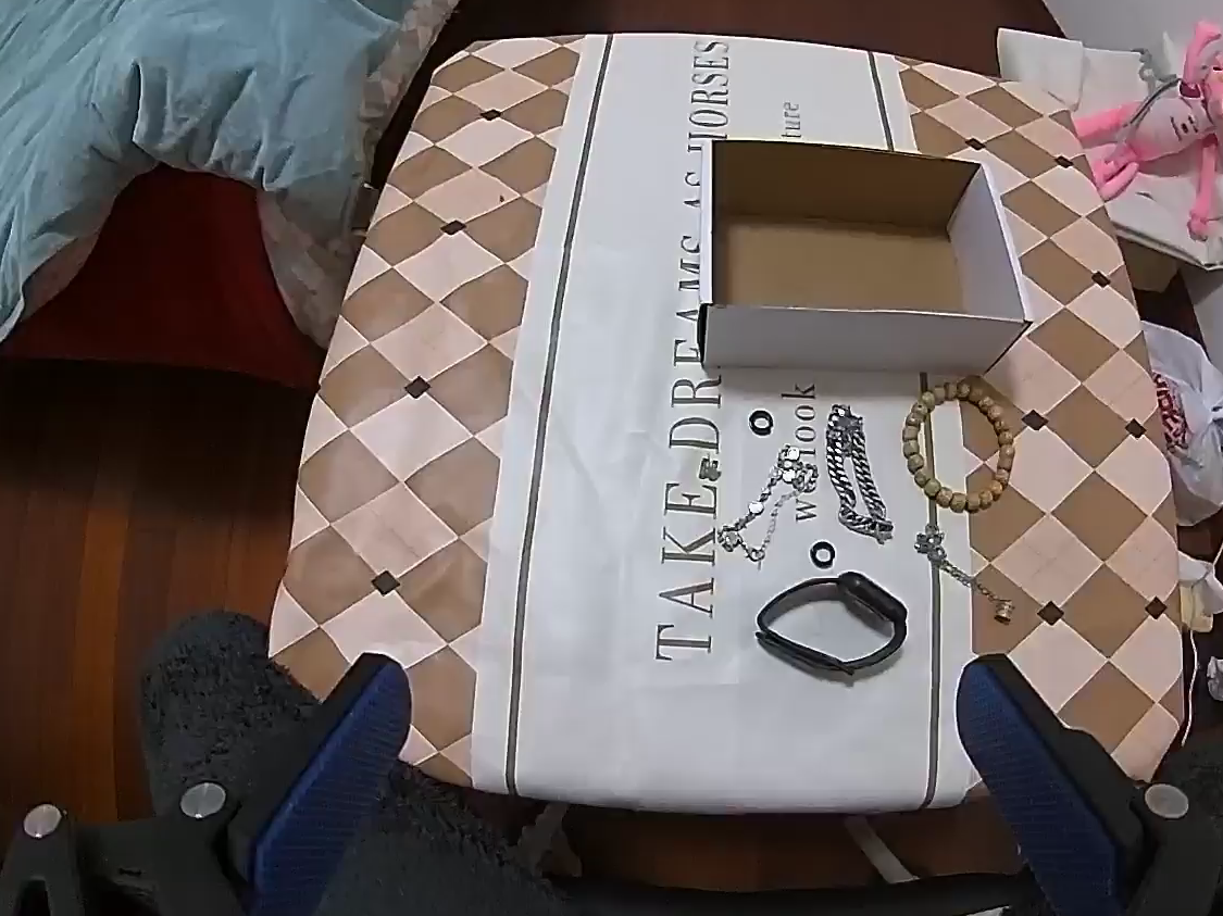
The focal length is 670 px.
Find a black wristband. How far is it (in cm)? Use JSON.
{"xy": [858, 591], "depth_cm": 33.6}
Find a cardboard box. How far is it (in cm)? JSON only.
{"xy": [839, 258], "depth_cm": 41.1}
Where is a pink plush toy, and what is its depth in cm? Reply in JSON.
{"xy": [1136, 130], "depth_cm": 72.8}
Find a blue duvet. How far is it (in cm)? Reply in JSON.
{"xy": [199, 3], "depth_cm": 32.3}
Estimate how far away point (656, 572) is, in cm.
35.0
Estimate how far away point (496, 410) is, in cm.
37.9
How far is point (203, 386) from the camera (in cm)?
86.7
